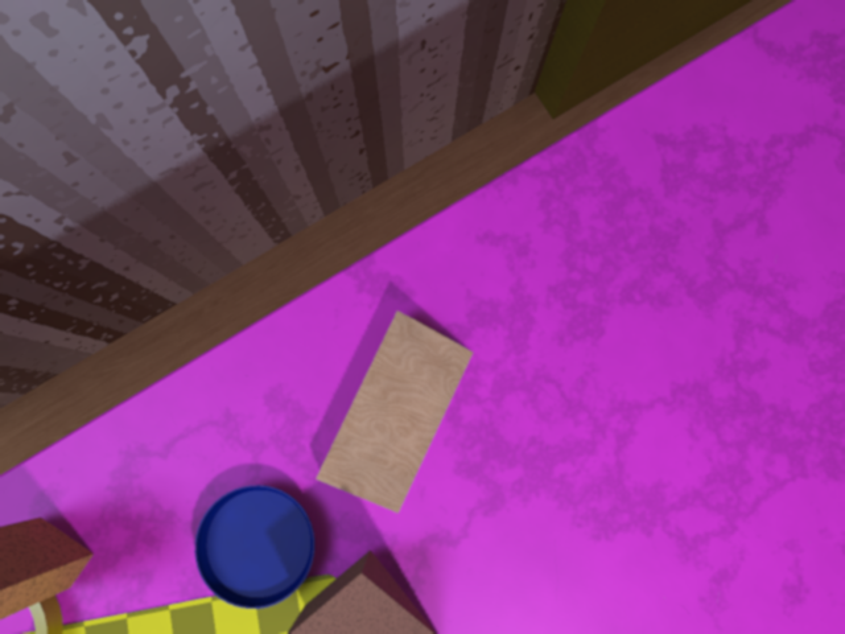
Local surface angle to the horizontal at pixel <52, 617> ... 89 deg
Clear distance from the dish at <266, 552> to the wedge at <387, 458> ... 2.2 cm
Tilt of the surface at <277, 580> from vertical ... 90 deg
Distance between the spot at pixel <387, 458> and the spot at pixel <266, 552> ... 11.1 cm
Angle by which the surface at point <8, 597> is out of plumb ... 0 deg
